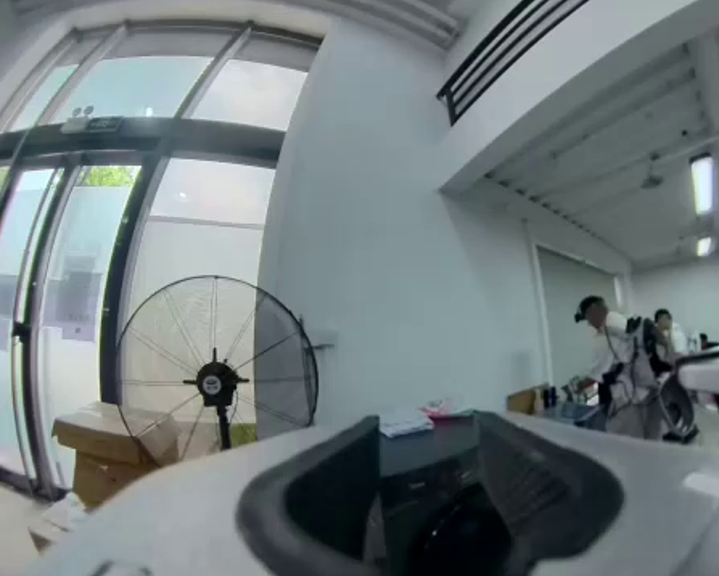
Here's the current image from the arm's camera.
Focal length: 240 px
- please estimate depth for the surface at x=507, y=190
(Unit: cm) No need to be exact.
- 194 cm
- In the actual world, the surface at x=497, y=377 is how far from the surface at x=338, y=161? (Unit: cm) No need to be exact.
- 192 cm
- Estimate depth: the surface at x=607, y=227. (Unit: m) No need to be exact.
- 2.21 m
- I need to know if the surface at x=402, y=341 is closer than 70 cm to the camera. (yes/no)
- No
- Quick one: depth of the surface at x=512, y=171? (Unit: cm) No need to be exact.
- 172 cm
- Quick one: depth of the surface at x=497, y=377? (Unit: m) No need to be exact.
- 1.56 m
